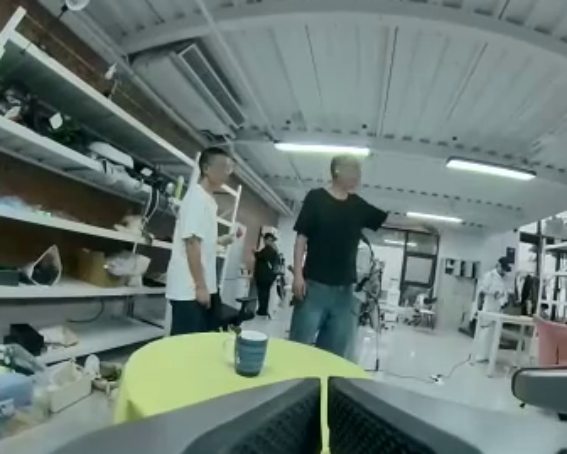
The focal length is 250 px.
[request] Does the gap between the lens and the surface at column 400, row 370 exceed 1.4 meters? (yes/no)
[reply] yes
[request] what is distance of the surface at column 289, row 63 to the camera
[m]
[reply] 3.11 meters
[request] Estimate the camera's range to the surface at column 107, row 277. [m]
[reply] 2.33 meters
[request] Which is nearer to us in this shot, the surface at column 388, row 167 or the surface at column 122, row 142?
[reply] the surface at column 122, row 142
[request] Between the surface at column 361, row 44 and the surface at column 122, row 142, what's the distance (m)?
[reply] 2.97 meters
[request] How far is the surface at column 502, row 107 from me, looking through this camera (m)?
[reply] 2.68 meters
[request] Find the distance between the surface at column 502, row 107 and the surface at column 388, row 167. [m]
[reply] 2.91 meters
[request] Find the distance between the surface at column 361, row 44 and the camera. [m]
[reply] 2.57 meters
